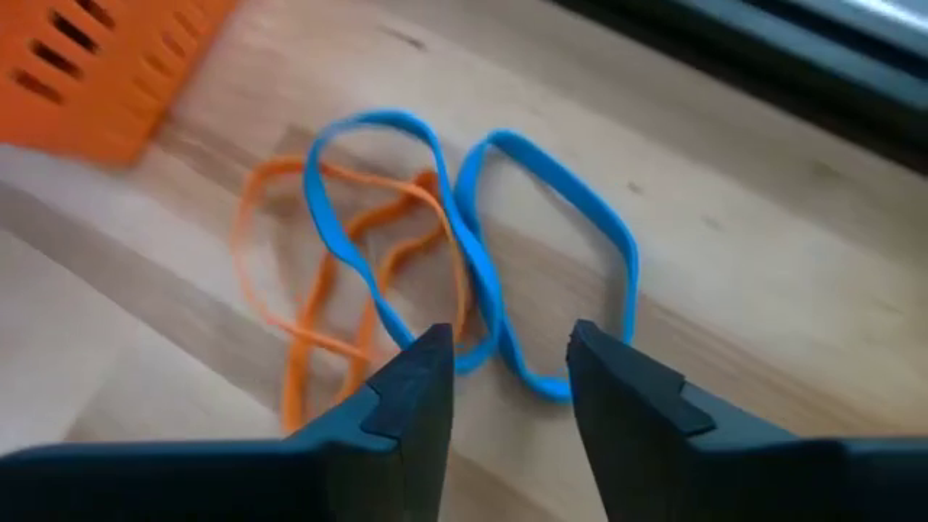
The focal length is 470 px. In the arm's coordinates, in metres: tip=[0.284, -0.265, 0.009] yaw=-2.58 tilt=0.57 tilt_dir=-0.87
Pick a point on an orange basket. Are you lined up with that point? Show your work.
Orange basket: pixel (97, 55)
Spot straight below the gripper: (518, 342)
Gap right in the picture ≈ -0.098 m
Gap up in the picture ≈ 0.065 m
Picture right, in the arm's axes = (cos(yaw), sin(yaw)) = (cos(-2.58), sin(-2.58)) = (-0.846, -0.533)
Picture up, in the arm's axes = (-sin(yaw), cos(yaw)) = (0.533, -0.846)
Move = gap right × picture right + gap up × picture up = -0.098 × (-0.846, -0.533) + 0.065 × (0.533, -0.846) = (0.118, -0.003) m
New position = tip + move = (0.284, -0.265) + (0.118, -0.003) = (0.402, -0.268) m
Length of the move = √(0.118² + (-0.003)²) = 0.118 m
Lined up (within 0.02 m)? 0.118 ≥ 0.02, so no
